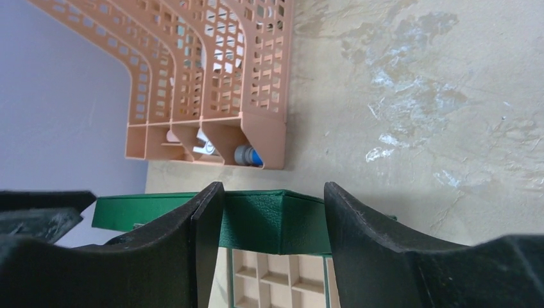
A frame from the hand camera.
I'd like the distance from the camera to the surface at (330,144).
1. 56 centimetres 2. 36 centimetres 3. 15 centimetres 4. 23 centimetres
2
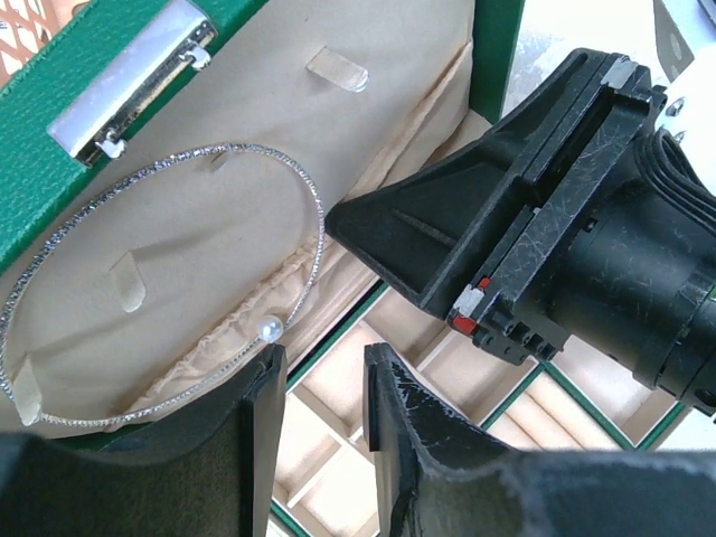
I'd like the distance from the camera to the surface at (492,231).
1. 32 centimetres 2. 15 centimetres
2
